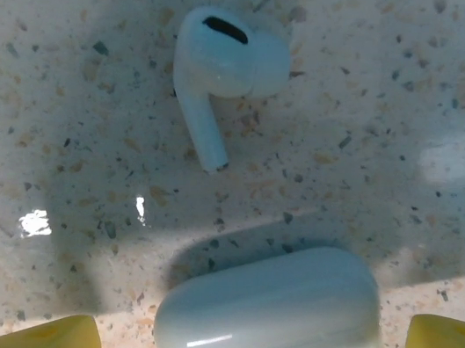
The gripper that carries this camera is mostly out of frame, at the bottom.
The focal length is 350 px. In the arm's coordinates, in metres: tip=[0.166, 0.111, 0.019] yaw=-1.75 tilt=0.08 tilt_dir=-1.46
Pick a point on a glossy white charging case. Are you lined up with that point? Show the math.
Glossy white charging case: pixel (268, 329)
Going straight down, the gripper lands at: (252, 332)
Offset right in the image ≈ 0.004 m
Offset up in the image ≈ 0.007 m
Image right, in the arm's axes = (cos(yaw), sin(yaw)) = (cos(-1.75), sin(-1.75)) = (-0.178, -0.984)
Image up, in the arm's axes = (-sin(yaw), cos(yaw)) = (0.984, -0.178)
Move = offset right × image right + offset up × image up = 0.004 × (-0.178, -0.984) + 0.007 × (0.984, -0.178) = (0.006, -0.005) m
New position = tip + move = (0.166, 0.111) + (0.006, -0.005) = (0.172, 0.106) m
Length of the move = √(0.006² + (-0.005)²) = 0.008 m
Lined up (within 0.02 m)? 0.008 < 0.02, so yes
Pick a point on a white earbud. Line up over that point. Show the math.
White earbud: pixel (220, 74)
Going straight down, the gripper lands at: (252, 332)
Offset right in the image ≈ -0.006 m
Offset up in the image ≈ 0.066 m
Image right, in the arm's axes = (cos(yaw), sin(yaw)) = (cos(-1.75), sin(-1.75)) = (-0.178, -0.984)
Image up, in the arm's axes = (-sin(yaw), cos(yaw)) = (0.984, -0.178)
Move = offset right × image right + offset up × image up = -0.006 × (-0.178, -0.984) + 0.066 × (0.984, -0.178) = (0.066, -0.006) m
New position = tip + move = (0.166, 0.111) + (0.066, -0.006) = (0.232, 0.105) m
Length of the move = √(0.066² + (-0.006)²) = 0.066 m
Lined up already (within 0.02 m)? 0.066 ≥ 0.02, so no
